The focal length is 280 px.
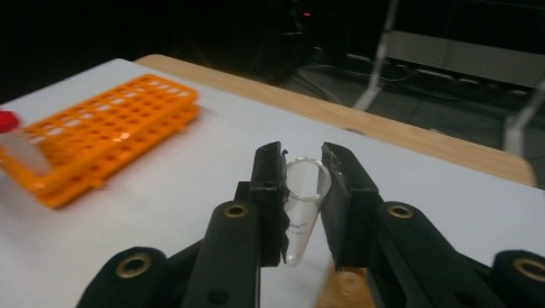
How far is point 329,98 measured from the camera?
1733mm

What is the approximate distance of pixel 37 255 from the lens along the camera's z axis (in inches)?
11.05

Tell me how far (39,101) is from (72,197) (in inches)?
11.26

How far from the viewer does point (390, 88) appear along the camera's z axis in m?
1.812

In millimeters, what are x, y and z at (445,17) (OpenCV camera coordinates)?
(964, -761, 1562)

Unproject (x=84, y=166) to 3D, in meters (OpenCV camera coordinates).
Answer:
(-0.214, 0.014, 0.320)

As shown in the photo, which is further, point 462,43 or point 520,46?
point 520,46

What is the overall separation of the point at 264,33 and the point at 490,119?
1.345m

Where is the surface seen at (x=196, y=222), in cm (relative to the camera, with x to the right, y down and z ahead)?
(-8.4, 7.5, 31.1)

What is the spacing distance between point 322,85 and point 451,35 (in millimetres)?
773

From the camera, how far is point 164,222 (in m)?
0.311

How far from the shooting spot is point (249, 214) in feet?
0.228

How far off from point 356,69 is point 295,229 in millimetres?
2125

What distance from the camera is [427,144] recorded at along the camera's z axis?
44.4cm

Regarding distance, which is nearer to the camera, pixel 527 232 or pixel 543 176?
pixel 527 232

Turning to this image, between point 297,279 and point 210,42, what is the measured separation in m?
1.625

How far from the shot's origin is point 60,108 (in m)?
0.484

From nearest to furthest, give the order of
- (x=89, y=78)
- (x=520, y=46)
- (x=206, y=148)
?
(x=206, y=148) → (x=89, y=78) → (x=520, y=46)

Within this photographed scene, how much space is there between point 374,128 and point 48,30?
1.200 metres

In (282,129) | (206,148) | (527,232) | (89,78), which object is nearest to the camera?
(527,232)

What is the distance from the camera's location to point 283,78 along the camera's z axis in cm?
188.6

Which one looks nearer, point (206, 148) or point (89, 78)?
point (206, 148)

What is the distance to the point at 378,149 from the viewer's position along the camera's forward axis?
403 millimetres
